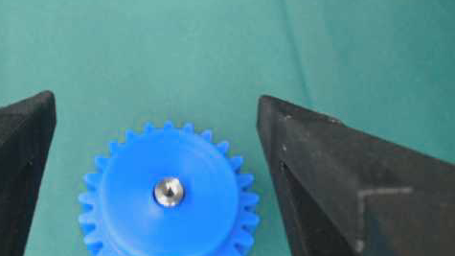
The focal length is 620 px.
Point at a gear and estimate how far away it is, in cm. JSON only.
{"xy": [169, 220], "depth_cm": 25.7}
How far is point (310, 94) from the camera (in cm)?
33.4
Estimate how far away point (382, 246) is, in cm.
9.3
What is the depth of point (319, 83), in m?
0.338
